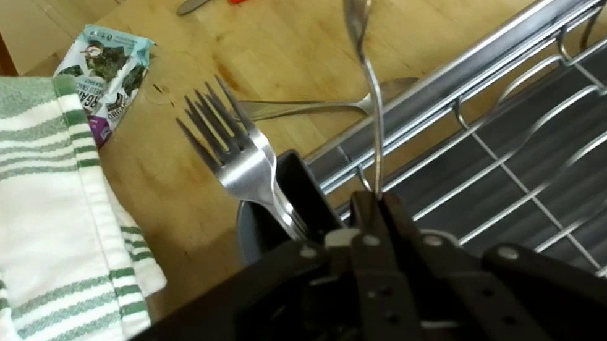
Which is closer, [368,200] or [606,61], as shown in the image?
[368,200]

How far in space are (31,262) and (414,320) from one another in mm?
235

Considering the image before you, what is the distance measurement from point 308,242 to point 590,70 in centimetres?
30.9

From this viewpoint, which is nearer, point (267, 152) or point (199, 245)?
point (267, 152)

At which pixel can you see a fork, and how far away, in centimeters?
(249, 171), 22.5 centimeters

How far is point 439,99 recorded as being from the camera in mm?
311

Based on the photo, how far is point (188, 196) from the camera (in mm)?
433

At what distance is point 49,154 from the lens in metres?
0.30

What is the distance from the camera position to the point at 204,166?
44.2 centimetres

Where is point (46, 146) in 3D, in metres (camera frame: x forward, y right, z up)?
(0.305, -0.176, 0.016)

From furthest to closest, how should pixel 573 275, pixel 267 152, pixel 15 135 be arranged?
pixel 15 135 → pixel 267 152 → pixel 573 275

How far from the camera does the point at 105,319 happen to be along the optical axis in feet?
0.79

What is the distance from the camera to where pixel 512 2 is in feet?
1.40

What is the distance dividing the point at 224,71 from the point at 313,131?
0.413 feet

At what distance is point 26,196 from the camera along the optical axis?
0.890ft

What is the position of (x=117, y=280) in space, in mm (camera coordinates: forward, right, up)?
(253, -105, -62)

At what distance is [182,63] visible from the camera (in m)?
0.50

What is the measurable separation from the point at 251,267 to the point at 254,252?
128 millimetres
